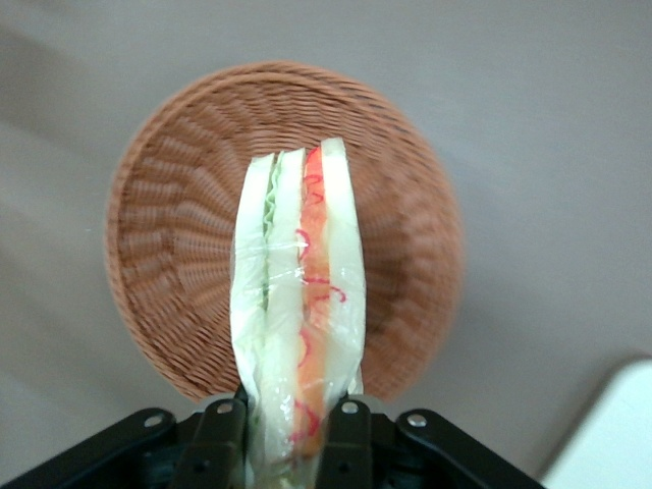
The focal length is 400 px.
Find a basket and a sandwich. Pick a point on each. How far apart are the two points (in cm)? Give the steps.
Basket: at (174, 256), depth ≈ 37.1 cm
Sandwich: at (297, 307), depth ≈ 13.4 cm
Difference across the image ≈ 13.5 cm
Depth difference = 37.1 − 13.4 = 23.7 cm
Straight-line distance = √(difference across the image² + depth difference²) = √(13.5² + 23.7²) = 27.3 cm
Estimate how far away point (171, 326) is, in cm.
36.1
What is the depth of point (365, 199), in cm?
33.2
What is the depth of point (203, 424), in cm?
10.9
